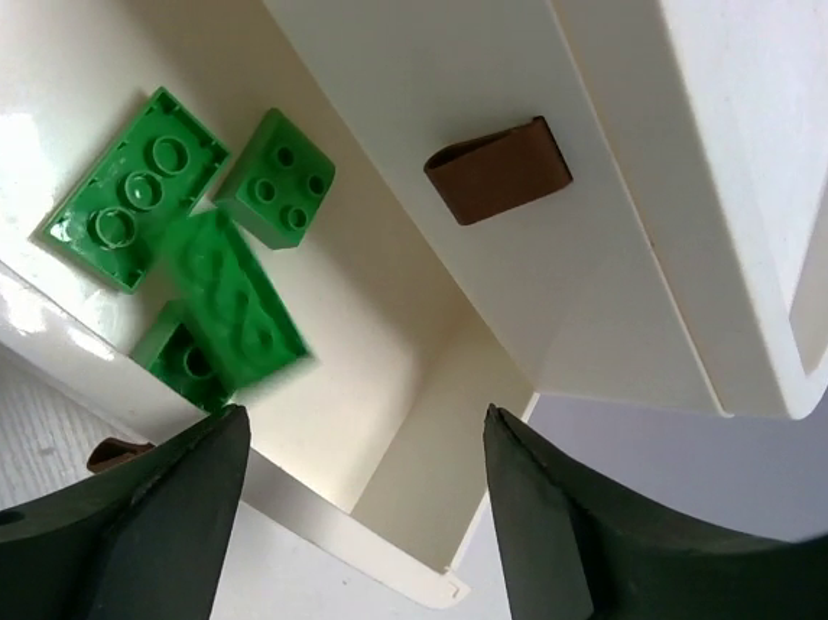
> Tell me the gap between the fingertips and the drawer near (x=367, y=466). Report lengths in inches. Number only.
5.3
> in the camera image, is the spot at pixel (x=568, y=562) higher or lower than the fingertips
lower
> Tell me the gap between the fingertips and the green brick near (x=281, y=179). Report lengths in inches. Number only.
4.3
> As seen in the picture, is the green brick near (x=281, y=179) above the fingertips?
yes
